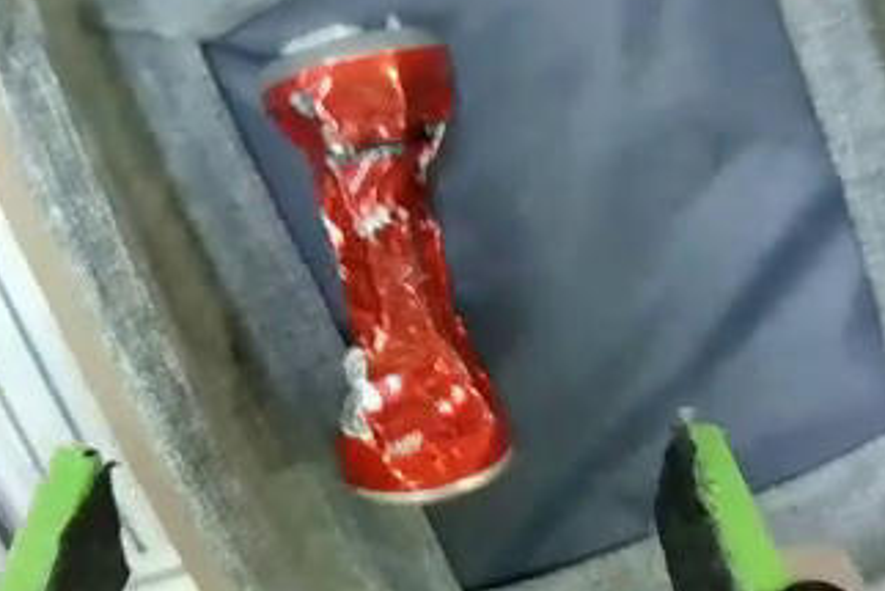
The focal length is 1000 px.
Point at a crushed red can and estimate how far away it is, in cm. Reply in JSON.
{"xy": [361, 100], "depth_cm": 24.2}
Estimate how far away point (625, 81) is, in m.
0.280
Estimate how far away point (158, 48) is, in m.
0.289
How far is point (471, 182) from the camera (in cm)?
29.1
